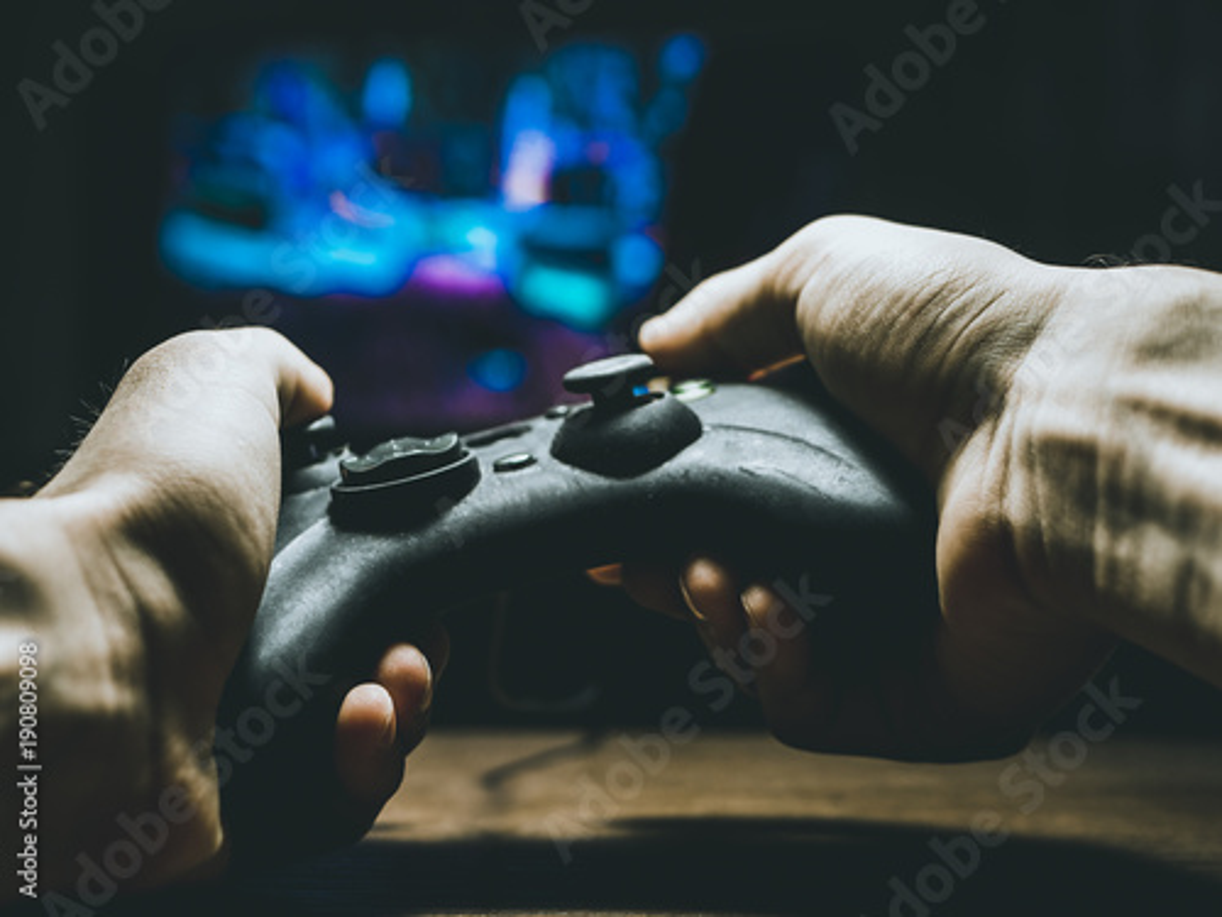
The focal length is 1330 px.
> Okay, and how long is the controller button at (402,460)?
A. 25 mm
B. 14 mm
A
